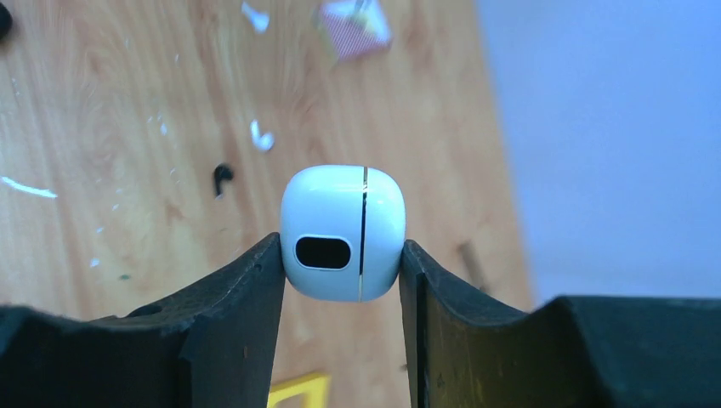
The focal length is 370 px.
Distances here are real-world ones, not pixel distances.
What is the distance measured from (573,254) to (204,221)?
20.32 inches

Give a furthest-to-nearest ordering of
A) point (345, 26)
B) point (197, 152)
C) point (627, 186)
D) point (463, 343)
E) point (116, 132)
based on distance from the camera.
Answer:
point (627, 186) > point (345, 26) > point (197, 152) > point (116, 132) > point (463, 343)

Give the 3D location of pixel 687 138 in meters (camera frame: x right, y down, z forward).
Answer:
(0.378, -0.073, 0.413)

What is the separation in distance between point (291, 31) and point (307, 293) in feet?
1.17

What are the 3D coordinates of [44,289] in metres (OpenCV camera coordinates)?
(-0.237, 0.067, 0.275)

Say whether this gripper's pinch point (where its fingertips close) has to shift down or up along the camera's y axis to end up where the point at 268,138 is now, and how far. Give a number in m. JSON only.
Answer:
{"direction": "up", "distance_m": 0.084}

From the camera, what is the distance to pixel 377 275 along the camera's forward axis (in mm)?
127

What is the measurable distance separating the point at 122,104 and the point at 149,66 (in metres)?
0.04

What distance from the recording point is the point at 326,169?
0.411ft

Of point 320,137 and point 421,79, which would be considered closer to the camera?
point 320,137

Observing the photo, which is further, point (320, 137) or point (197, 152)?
point (320, 137)

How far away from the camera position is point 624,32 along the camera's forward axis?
439 millimetres

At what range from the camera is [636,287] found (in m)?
0.49

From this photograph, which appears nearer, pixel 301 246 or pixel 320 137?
pixel 301 246

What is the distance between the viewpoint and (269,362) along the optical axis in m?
0.13

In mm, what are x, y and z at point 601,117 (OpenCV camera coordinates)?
(324, -111, 478)

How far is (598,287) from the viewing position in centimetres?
52.7

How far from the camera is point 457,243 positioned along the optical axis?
0.52 meters

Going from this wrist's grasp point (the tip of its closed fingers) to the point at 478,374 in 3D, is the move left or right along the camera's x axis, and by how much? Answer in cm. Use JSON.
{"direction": "right", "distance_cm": 2.6}

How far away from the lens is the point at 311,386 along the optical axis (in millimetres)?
367

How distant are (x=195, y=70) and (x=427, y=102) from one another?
0.988ft

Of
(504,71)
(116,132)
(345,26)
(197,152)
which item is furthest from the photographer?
(504,71)

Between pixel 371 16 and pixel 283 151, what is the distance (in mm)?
204

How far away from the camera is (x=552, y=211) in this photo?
0.56 metres

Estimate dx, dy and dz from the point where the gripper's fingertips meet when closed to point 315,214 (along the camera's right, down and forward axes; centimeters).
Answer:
(-0.8, -1.4, -2.8)

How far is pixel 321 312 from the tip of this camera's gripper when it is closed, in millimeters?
270

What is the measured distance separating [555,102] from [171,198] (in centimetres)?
51.3
